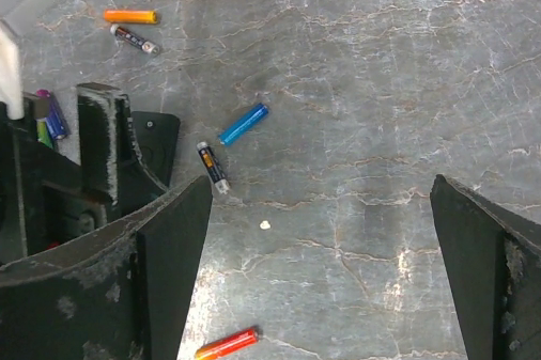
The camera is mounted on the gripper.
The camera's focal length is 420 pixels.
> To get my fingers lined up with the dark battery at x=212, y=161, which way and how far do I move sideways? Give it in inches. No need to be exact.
left: 3 in
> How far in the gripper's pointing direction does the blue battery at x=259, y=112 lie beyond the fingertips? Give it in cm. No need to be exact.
13 cm
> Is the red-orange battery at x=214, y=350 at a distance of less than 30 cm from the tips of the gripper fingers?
yes
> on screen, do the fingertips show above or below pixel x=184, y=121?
below
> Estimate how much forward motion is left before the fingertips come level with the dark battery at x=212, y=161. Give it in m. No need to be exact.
0.10 m
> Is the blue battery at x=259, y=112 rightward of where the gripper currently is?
no
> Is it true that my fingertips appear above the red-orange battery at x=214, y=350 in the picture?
yes
